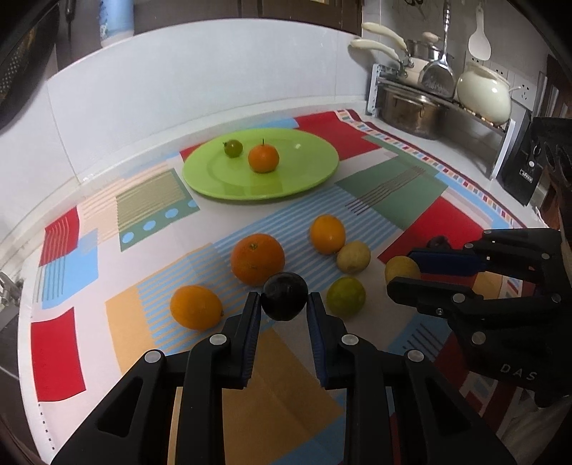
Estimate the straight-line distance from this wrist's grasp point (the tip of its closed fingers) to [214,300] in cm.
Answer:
4.7

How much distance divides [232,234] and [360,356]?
16.8cm

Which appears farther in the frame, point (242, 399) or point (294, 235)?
point (294, 235)

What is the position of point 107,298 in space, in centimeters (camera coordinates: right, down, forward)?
(-16.8, 5.3, 15.5)

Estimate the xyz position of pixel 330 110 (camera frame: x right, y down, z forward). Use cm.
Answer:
(11.2, -31.7, 45.0)

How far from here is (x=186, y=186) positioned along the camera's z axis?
0.879 ft

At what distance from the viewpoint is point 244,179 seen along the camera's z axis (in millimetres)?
265

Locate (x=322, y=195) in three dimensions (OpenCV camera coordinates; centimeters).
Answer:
(4.6, -5.5, 24.9)

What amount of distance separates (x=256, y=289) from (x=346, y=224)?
0.367ft

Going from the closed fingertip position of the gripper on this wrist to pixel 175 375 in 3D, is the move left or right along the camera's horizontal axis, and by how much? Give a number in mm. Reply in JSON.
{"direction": "left", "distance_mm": 40}

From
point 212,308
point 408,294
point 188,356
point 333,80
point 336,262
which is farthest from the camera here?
point 333,80

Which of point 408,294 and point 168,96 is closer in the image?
point 408,294

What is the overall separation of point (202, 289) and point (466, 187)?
43.4cm

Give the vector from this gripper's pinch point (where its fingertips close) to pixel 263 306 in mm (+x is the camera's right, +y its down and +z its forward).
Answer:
(-11, 0, -13)

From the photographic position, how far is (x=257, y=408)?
10.7cm

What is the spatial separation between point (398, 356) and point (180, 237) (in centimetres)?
20.9

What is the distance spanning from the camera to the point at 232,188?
0.792 feet

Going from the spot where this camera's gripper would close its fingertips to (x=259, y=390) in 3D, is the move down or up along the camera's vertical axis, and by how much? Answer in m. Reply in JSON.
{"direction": "down", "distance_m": 0.058}

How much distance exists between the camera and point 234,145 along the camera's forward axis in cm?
29.5

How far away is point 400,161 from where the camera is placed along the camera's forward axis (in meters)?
0.325

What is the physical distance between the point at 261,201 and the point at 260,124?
0.229 m

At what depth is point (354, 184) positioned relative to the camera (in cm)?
26.7

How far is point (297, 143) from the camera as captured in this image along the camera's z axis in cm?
32.5

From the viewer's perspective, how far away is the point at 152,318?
0.480 ft

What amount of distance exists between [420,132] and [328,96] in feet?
0.826

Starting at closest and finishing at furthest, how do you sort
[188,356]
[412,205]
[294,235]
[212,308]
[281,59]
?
[188,356] → [212,308] → [294,235] → [412,205] → [281,59]

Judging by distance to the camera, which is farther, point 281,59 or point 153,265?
point 281,59
